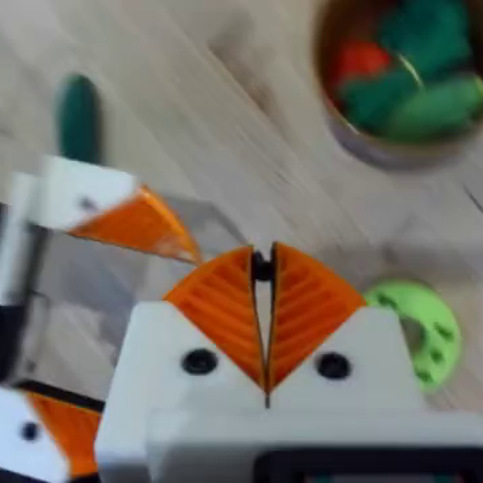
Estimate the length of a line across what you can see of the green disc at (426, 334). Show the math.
Actual span ≈ 8.8 cm
Endpoints: (393, 280), (451, 374)
Span in the image = sqrt((451 - 393)^2 + (374 - 280)^2) = 110 px
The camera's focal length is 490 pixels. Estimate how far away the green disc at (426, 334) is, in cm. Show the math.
Depth = focal length * actual span / span in the image = 490 * 8.8 / 110 = 39.2 cm
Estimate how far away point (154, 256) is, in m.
0.450
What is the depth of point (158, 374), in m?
0.136
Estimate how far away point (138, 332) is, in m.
0.150
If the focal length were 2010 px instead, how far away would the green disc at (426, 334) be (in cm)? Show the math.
Depth = focal length * actual span / span in the image = 2010 * 8.8 / 110 = 160.8 cm
